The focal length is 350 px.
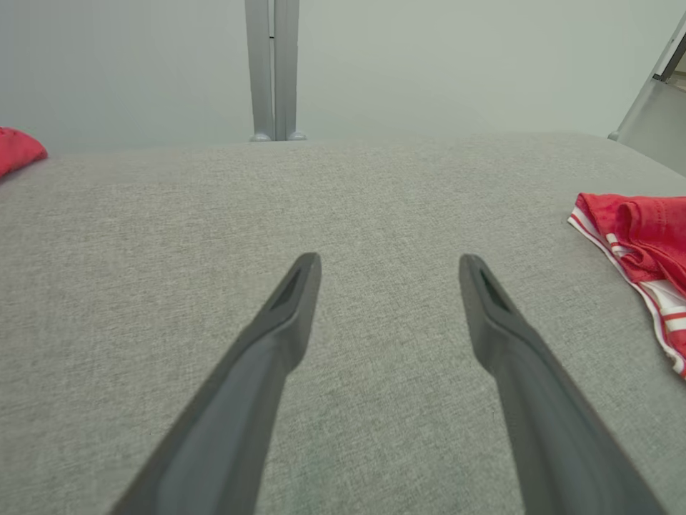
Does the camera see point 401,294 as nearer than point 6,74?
Yes

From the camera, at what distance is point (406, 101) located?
68.3 cm

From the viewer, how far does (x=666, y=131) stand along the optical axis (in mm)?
1968

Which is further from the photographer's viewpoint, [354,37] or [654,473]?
[354,37]

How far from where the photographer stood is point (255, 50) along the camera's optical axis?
0.546 m

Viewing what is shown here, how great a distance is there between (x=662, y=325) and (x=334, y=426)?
0.224 m

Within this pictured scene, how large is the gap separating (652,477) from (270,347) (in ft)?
0.639

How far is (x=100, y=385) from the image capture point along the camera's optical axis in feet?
0.506

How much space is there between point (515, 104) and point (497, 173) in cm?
57.1

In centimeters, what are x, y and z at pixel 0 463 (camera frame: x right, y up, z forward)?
(-12.4, -7.5, 13.1)

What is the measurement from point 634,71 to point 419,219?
101.1 centimetres

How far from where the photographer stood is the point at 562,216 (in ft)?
0.954

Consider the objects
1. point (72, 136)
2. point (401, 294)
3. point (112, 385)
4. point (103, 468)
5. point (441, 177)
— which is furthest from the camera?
point (72, 136)

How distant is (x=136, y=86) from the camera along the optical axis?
1.736ft

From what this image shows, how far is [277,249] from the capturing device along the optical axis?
22.2 cm

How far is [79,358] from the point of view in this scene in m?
0.162

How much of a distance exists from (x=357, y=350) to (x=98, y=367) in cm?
11.4

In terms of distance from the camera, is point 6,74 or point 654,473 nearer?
point 654,473

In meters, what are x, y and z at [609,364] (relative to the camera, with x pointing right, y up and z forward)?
(0.152, -0.062, 0.185)

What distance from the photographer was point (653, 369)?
0.186m

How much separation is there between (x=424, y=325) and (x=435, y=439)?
58mm

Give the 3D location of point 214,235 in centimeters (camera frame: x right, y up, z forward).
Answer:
(-8.0, 1.4, 22.7)

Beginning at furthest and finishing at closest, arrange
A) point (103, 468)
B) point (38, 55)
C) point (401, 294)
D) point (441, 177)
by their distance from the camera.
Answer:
point (38, 55) → point (441, 177) → point (401, 294) → point (103, 468)
